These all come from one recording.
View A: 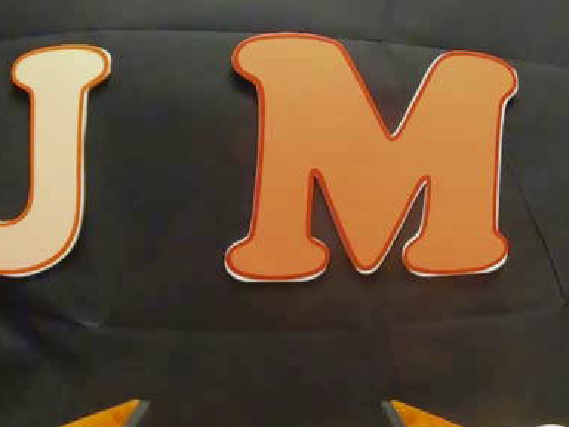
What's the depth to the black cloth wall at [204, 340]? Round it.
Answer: 24 in
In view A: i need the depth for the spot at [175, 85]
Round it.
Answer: 22 in
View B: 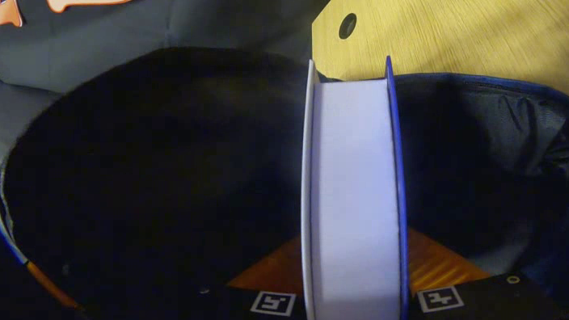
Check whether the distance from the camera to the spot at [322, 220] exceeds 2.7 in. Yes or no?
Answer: yes
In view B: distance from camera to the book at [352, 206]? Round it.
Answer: 4 in
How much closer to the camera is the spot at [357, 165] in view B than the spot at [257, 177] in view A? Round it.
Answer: 18 in
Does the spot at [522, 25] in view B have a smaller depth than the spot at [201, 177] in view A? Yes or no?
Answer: yes
